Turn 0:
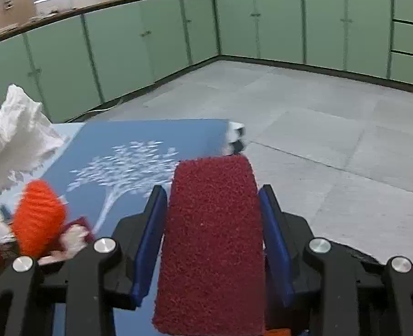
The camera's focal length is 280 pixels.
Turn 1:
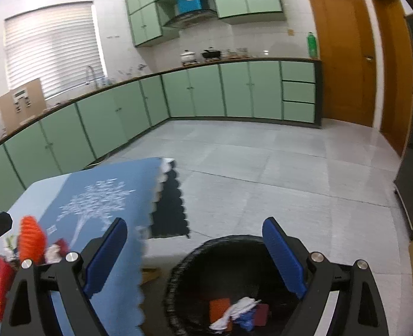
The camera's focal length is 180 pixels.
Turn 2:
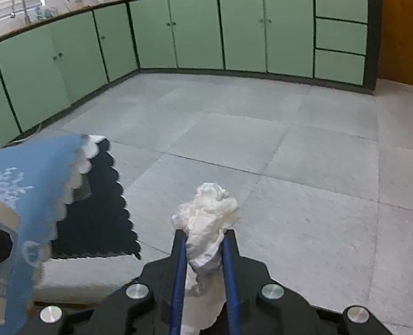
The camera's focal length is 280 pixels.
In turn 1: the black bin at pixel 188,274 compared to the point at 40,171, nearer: The black bin at pixel 188,274
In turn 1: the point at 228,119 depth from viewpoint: 2.25m
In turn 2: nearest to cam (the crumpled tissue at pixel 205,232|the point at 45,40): The crumpled tissue at pixel 205,232
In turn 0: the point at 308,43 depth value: 1.97m
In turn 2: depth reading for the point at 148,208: 1.03m
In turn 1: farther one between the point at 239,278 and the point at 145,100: The point at 145,100
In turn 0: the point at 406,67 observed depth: 1.52m
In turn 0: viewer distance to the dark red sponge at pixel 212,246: 0.11m
